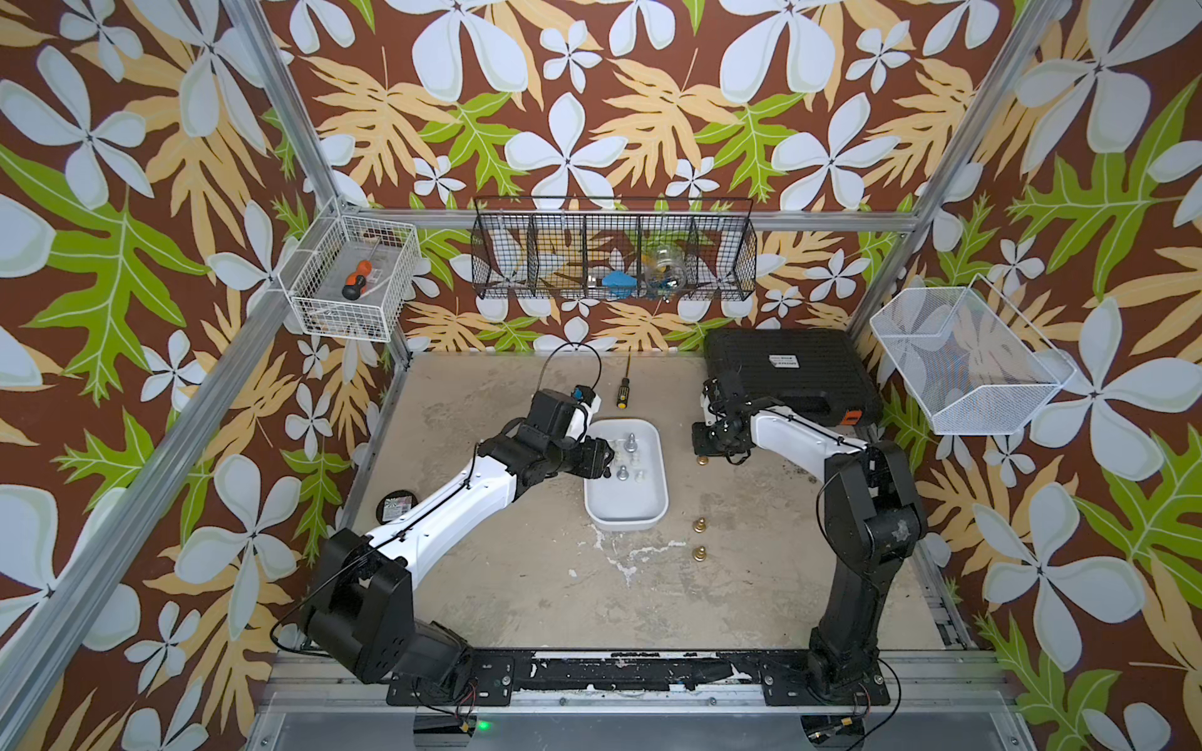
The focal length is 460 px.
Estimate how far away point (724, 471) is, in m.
1.01
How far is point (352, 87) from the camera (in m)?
0.78
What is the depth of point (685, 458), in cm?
102.6
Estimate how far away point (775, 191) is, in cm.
92.3
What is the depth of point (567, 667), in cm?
77.7
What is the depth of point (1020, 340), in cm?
72.5
